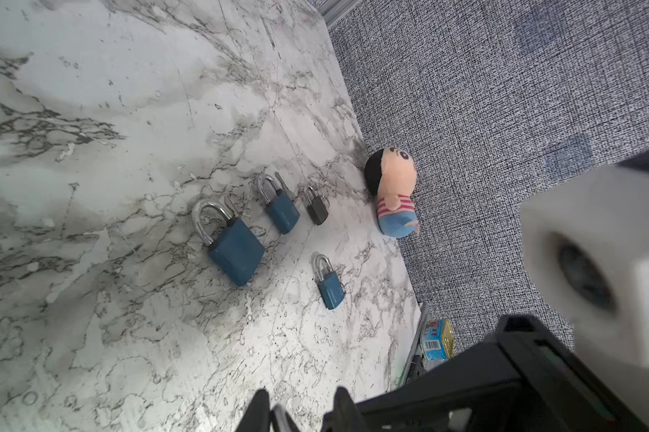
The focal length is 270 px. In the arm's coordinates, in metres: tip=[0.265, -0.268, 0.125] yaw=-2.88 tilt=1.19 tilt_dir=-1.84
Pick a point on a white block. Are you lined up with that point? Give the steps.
White block: pixel (595, 268)
Spot straight below the gripper: (298, 405)
Gap right in the picture ≈ 0.002 m
Gap up in the picture ≈ 0.026 m
Picture right, in the arm's axes = (cos(yaw), sin(yaw)) = (cos(-2.88), sin(-2.88)) = (-0.966, -0.259)
Picture up, in the arm's axes = (-sin(yaw), cos(yaw)) = (0.259, -0.966)
Move = gap right * picture right + gap up * picture up = 0.002 * (-0.966, -0.259) + 0.026 * (0.259, -0.966) = (0.005, -0.026) m
Goal = tip + move = (0.265, -0.268) + (0.005, -0.026) = (0.270, -0.294) m
Distance to move = sqrt(0.005^2 + (-0.026)^2) = 0.026 m
Lined up (within 0.02 m)? 0.026 >= 0.02, so no
